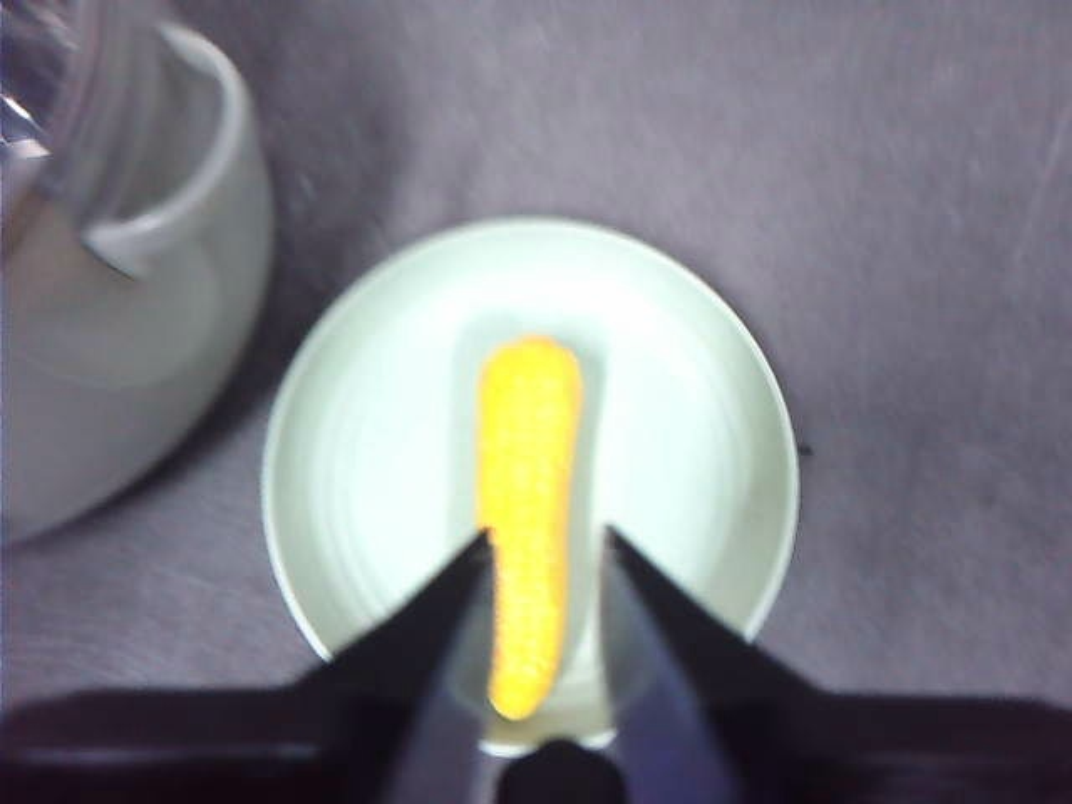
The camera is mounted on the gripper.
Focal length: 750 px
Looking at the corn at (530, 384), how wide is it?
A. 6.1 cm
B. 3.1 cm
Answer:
B. 3.1 cm
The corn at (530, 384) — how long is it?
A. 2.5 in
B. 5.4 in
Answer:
B. 5.4 in
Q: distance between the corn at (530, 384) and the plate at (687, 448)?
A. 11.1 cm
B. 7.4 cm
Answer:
B. 7.4 cm
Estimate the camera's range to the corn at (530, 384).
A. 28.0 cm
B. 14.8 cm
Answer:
A. 28.0 cm
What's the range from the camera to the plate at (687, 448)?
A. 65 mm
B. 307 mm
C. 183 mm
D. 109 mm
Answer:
B. 307 mm
